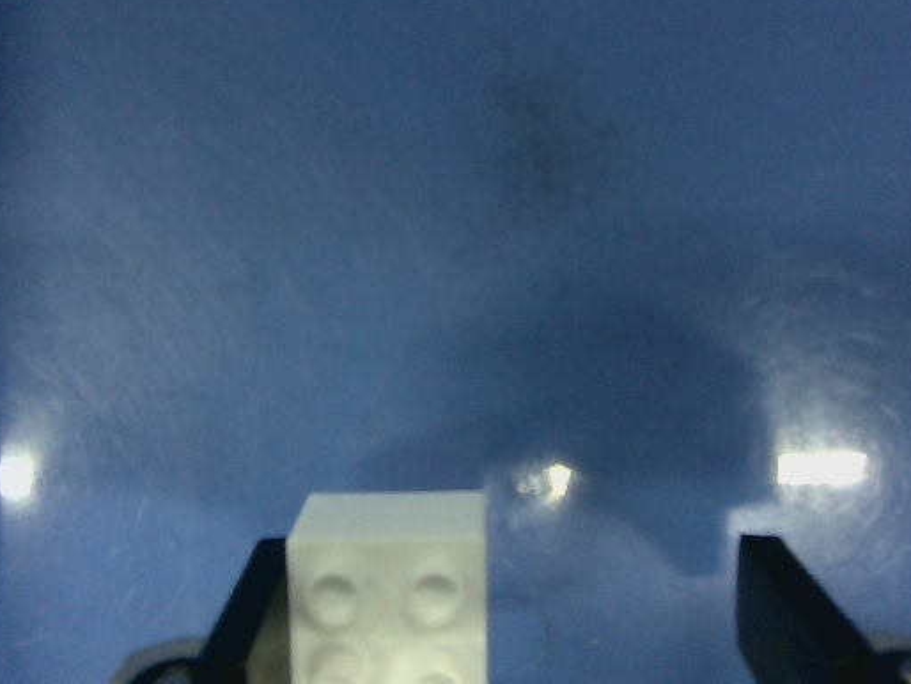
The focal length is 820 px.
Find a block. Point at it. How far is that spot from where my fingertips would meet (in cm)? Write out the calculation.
Where the fingertips would meet: pixel (523, 556), depth: about 16.0 cm
Block: pixel (387, 567), depth: about 13.2 cm
Ahead = object depth - fingertip depth = 13.2 - 16.0 = -2.8 cm
Right of the fingertips: about -2.4 cm
Down from the fingertips: about -0.8 cm
Total distance = sqrt(ahead^2 + right^2 + down^2) = sqrt((-2.8)^2 + (-2.4)^2 + (-0.8)^2) = 3.8 cm
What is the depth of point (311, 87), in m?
0.151
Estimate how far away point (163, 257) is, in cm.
15.6
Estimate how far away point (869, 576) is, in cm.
16.0
